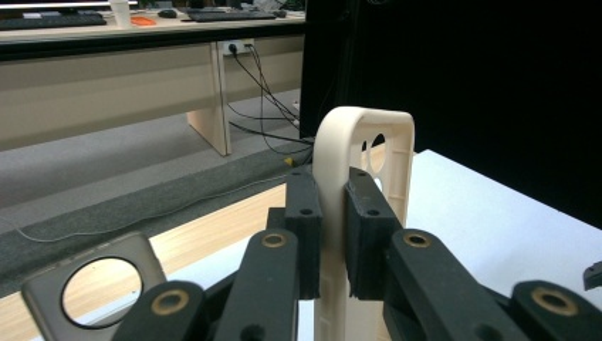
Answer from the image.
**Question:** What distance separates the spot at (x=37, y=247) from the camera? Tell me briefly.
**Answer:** Roughly 1.26m from the viewpoint.

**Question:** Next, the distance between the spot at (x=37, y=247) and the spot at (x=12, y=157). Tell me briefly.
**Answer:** I get 0.92m.

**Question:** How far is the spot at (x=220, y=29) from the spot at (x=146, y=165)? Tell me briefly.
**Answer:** The distance is about 1.04m.

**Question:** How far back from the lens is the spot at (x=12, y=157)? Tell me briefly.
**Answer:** Its depth is about 1.81m.

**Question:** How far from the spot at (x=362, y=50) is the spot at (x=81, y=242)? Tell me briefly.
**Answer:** approx 1.48m

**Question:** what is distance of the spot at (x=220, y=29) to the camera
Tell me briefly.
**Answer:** I'd estimate 1.09m.

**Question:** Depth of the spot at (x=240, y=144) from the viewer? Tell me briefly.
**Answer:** The depth is 2.01m.

